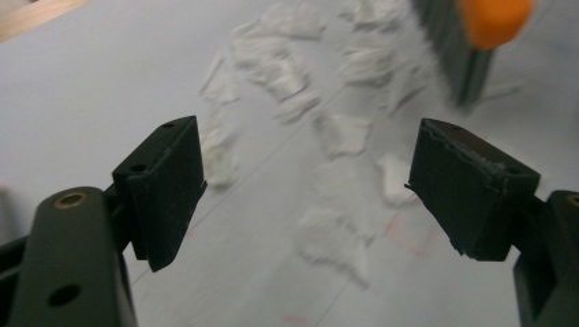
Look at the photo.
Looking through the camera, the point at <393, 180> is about 19.7 centimetres away.
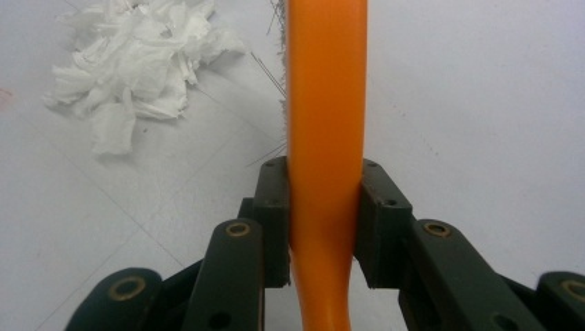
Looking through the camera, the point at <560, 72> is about 22.6 centimetres away.
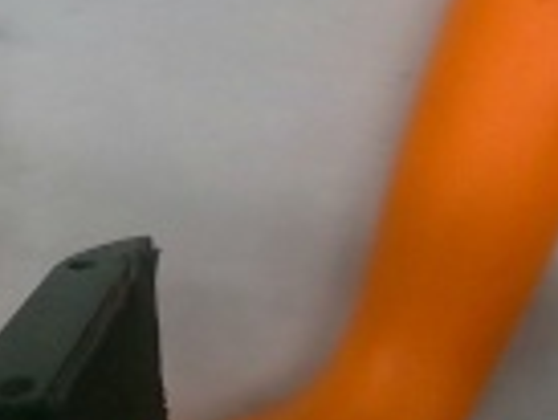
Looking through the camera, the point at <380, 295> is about 11.0 centimetres away.
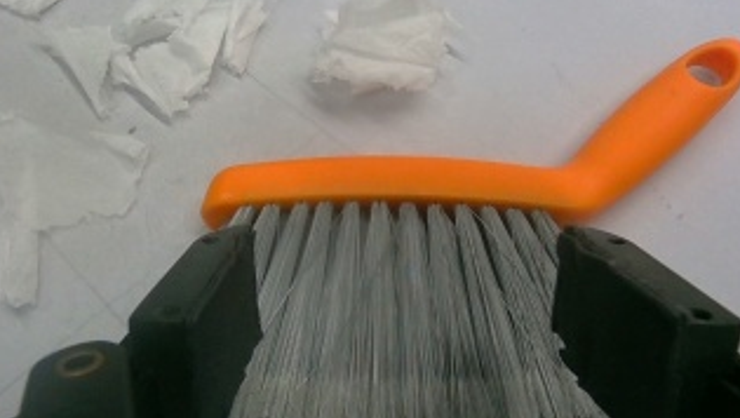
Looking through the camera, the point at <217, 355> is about 7.4 centimetres away.
